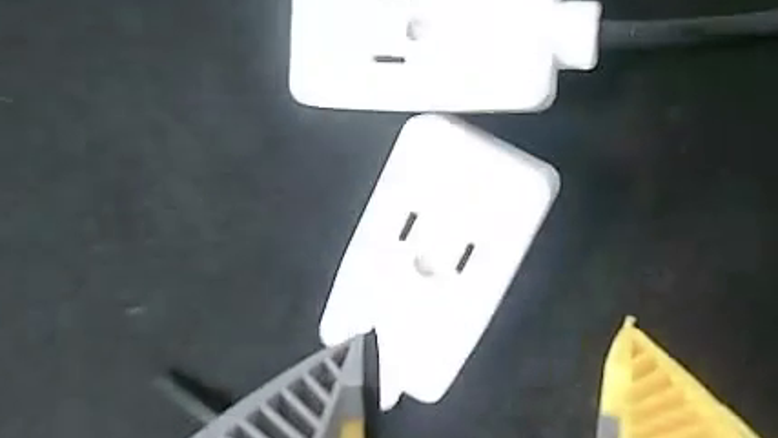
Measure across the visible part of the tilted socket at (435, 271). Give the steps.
Real size ≈ 3.1 cm
Edges: (354, 231), (499, 304)
Size in the image = √((499 - 354)² + (304 - 231)²) = 162 px
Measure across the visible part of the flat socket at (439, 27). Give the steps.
Real size ≈ 5.9 cm
Edges: (290, 27), (600, 27)
Size in the image = 600 - 290 = 310 px
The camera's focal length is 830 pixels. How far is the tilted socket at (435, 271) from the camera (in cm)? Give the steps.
Depth = focal length × real size / size in the image = 830 × 3.1 / 162 = 15.9 cm
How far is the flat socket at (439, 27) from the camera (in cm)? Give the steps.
Depth = focal length × real size / size in the image = 830 × 5.9 / 310 = 15.8 cm
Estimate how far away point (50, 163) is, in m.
0.199
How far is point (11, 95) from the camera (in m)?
0.200
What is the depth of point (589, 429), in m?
0.169
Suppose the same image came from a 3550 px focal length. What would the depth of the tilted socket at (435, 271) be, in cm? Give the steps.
Depth = focal length × real size / size in the image = 3550 × 3.1 / 162 = 67.9 cm
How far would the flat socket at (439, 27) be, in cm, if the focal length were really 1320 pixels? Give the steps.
Depth = focal length × real size / size in the image = 1320 × 5.9 / 310 = 25.1 cm
